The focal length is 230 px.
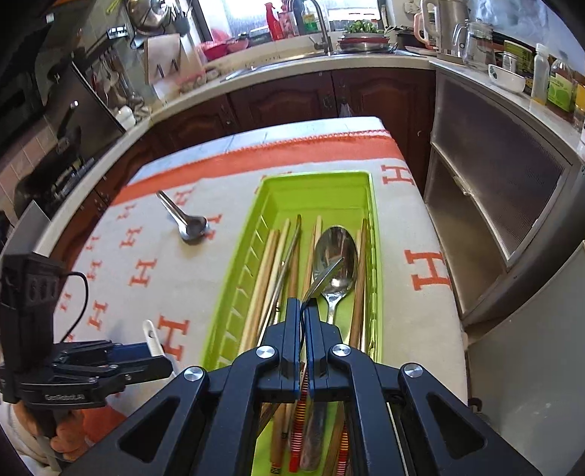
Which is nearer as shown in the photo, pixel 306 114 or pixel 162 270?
pixel 162 270

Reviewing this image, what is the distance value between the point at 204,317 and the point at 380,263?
195 mm

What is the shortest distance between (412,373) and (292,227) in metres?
0.24

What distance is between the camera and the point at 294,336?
8.8 centimetres

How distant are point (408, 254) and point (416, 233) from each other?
3.5 cm

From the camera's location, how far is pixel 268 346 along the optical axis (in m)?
0.08

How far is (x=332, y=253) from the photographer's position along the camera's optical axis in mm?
208

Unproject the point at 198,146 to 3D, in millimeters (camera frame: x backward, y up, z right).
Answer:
(-637, 285, -292)

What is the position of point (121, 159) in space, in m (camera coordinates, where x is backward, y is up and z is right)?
(-0.752, 0.342, -0.740)

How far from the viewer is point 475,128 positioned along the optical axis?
44.4cm

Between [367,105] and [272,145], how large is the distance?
2.048 ft

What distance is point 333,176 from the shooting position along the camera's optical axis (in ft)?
0.91

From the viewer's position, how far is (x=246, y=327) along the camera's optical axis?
0.20 metres

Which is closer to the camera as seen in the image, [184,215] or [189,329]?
[189,329]

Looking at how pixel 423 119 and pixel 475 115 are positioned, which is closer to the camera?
pixel 475 115

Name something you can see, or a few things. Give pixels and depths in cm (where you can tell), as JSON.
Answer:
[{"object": "green tray", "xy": [316, 194], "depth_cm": 29.3}, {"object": "large metal spoon", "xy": [336, 254], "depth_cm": 20.6}, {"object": "thin metal spoon", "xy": [327, 275]}]

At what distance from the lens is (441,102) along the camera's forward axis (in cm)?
63.1

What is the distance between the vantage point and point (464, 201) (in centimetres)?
67.7
